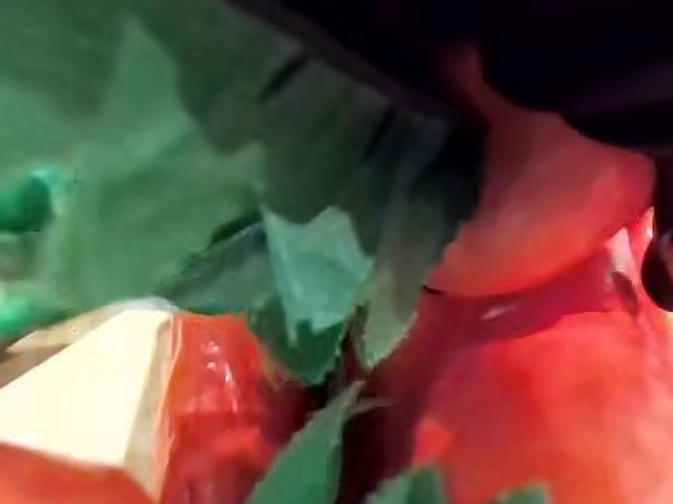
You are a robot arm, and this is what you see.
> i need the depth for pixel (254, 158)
Maybe 6.4 centimetres.
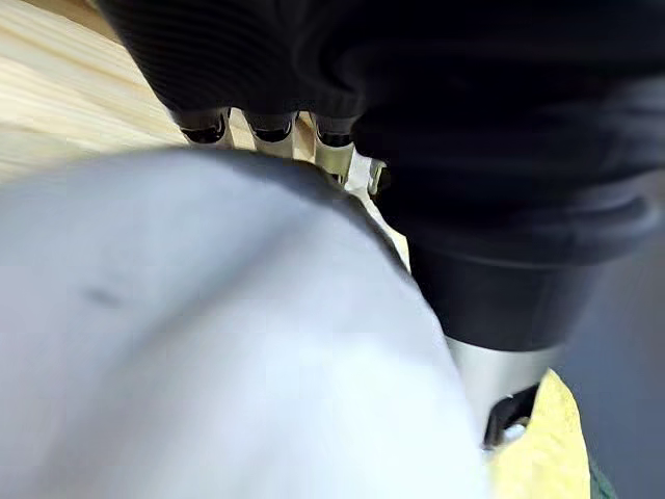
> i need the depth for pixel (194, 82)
Maybe 7.6 centimetres.
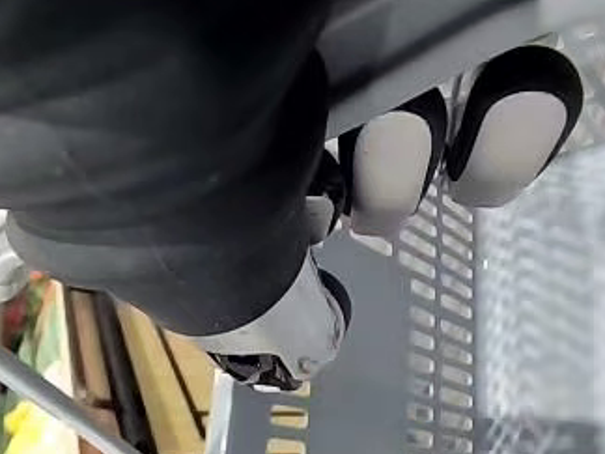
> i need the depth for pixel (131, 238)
Maybe 6.9 centimetres.
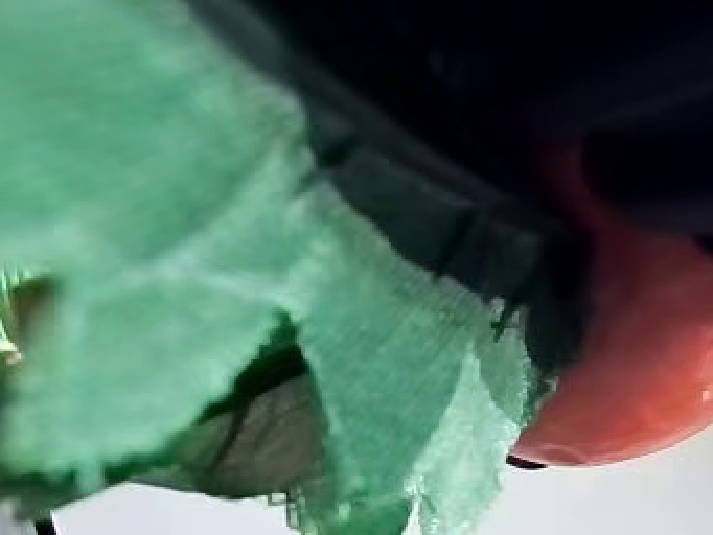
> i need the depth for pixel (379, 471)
Maybe 6.9 centimetres.
